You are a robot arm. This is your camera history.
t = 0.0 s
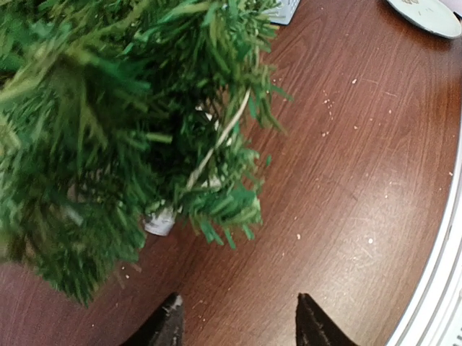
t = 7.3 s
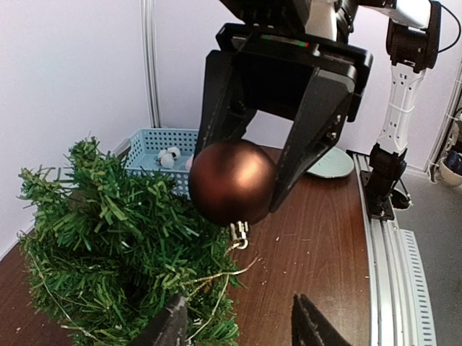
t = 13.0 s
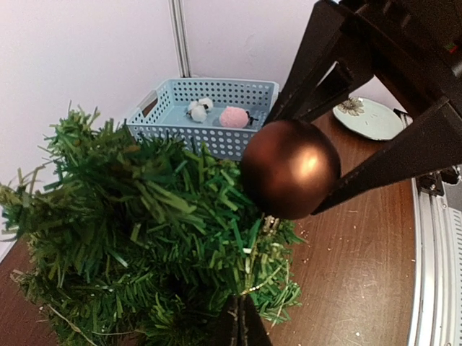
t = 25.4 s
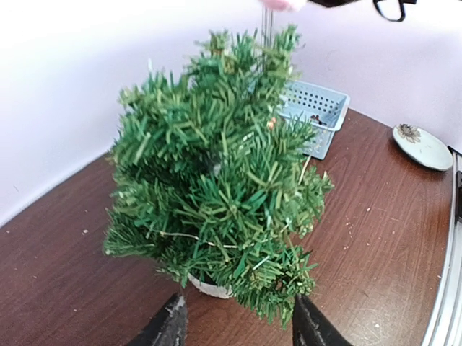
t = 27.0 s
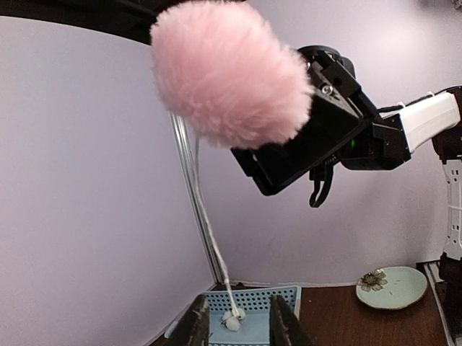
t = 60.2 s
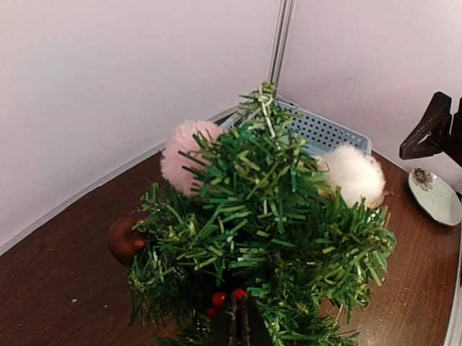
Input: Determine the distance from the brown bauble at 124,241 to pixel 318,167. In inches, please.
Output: roughly 5.9 inches
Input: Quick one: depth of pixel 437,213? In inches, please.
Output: roughly 17.8 inches
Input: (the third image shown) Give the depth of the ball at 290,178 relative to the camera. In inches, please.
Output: roughly 3.7 inches
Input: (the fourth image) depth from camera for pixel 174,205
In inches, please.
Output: roughly 5.5 inches
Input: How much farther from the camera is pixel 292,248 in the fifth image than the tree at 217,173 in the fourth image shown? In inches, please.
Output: 24.3 inches
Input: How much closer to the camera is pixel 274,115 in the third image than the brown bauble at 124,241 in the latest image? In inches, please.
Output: 2.3 inches
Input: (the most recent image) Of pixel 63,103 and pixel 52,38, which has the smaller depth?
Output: pixel 52,38
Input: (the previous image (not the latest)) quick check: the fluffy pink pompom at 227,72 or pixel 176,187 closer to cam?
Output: the fluffy pink pompom at 227,72
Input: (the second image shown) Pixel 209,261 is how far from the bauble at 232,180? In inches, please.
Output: roughly 2.9 inches
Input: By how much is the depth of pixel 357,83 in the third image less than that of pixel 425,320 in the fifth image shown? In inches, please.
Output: 9.4 inches
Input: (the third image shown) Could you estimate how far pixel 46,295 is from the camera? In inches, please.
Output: roughly 3.5 inches
